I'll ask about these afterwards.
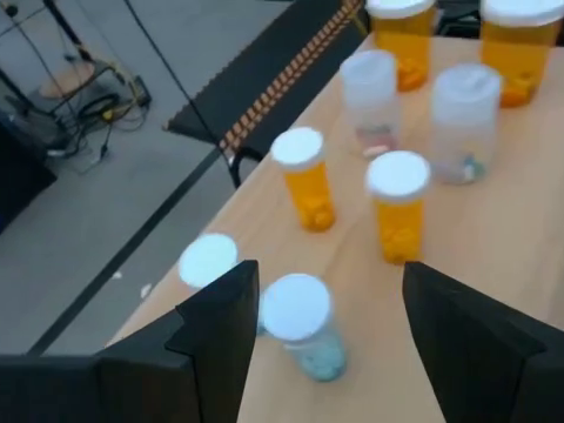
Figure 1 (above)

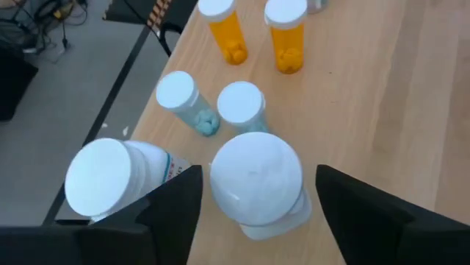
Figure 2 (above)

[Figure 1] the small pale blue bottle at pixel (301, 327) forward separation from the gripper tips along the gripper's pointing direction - 0.6 inches
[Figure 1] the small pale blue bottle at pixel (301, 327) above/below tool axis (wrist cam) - down by 1.1 inches
